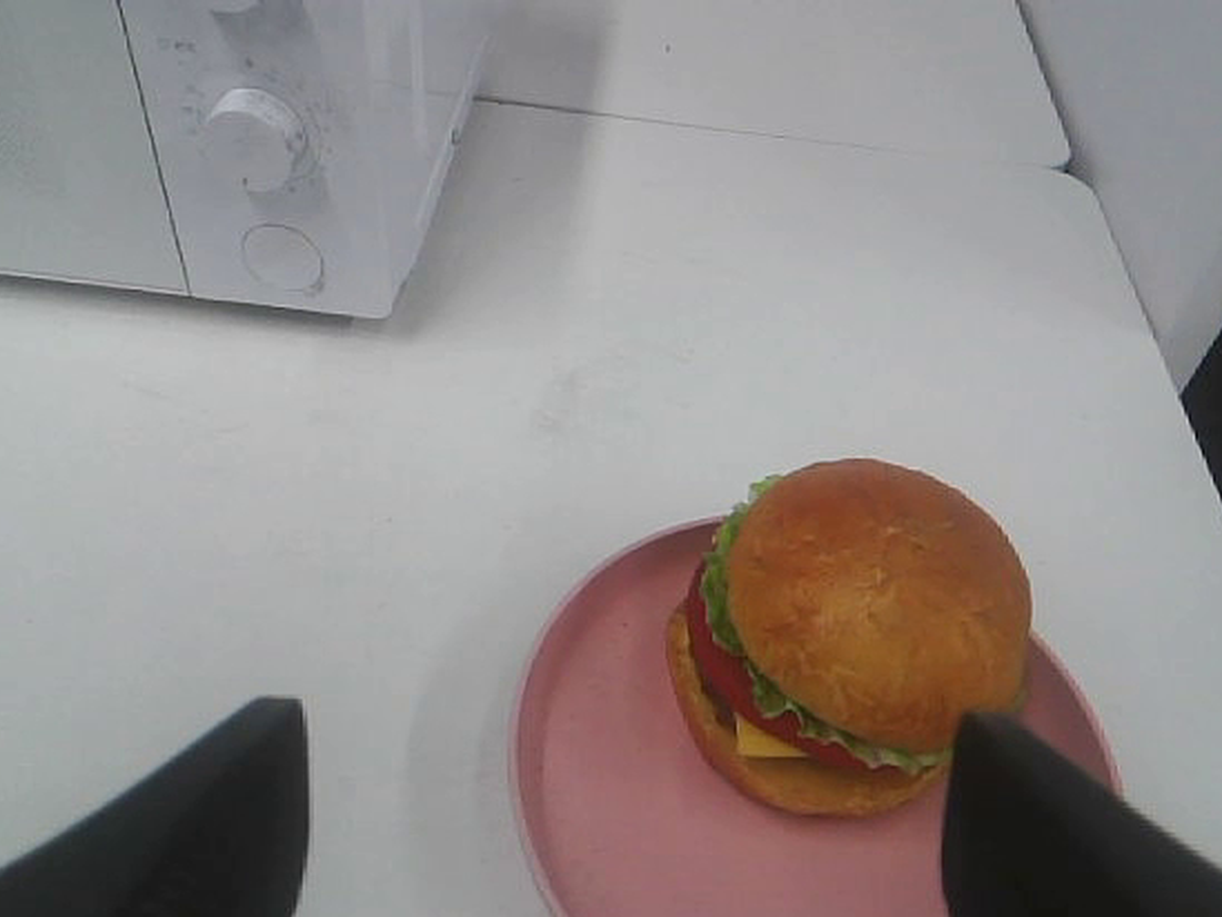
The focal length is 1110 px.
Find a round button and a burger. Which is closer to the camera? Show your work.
Round button: pixel (281, 257), depth: about 49.7 cm
Burger: pixel (855, 610), depth: about 31.4 cm
Comparison: 31.4 < 49.7
Closer: burger
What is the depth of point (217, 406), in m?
0.487
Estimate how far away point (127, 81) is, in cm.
43.7
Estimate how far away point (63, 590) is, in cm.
41.3
